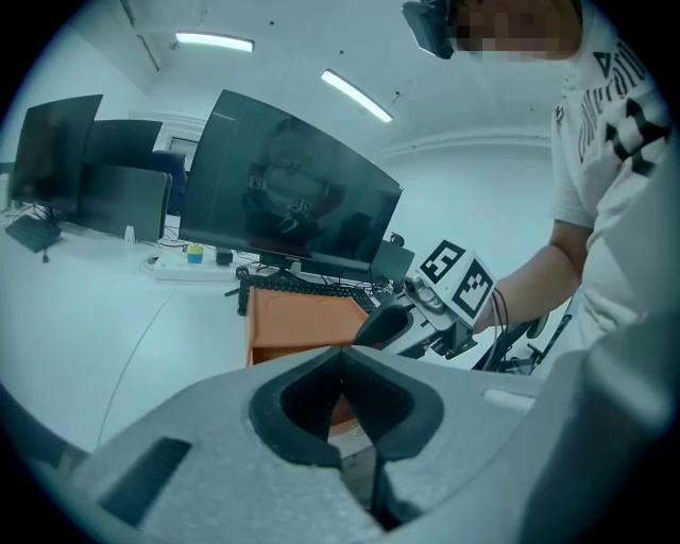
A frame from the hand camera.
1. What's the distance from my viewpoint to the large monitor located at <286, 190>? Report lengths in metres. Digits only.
0.377
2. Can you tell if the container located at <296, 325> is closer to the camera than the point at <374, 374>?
No
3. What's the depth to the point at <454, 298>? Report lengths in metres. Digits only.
0.141
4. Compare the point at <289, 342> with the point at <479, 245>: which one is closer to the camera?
point at <289, 342>
